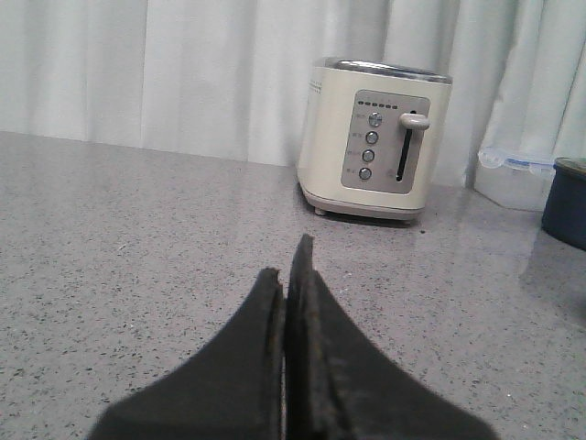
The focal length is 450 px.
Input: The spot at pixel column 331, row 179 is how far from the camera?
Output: ~50.9 cm
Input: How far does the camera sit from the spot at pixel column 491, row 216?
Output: ~63.2 cm
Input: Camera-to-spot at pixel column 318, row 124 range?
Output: ~51.4 cm
